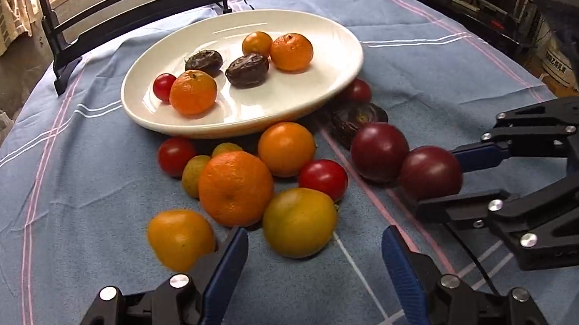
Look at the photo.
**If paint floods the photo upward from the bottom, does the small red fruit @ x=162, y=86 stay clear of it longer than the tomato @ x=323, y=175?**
yes

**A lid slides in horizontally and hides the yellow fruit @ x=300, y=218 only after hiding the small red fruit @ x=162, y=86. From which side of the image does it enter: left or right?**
left

